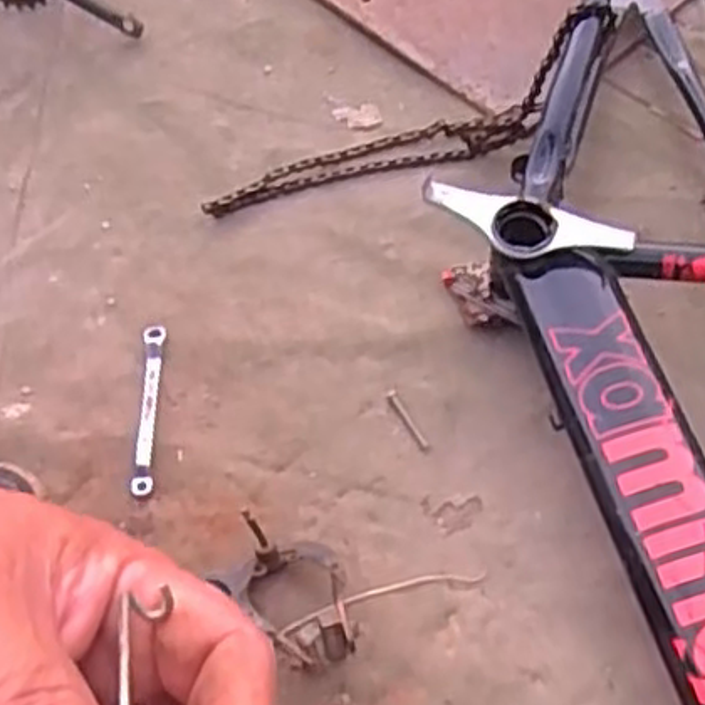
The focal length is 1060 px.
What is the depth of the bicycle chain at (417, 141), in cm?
88.5
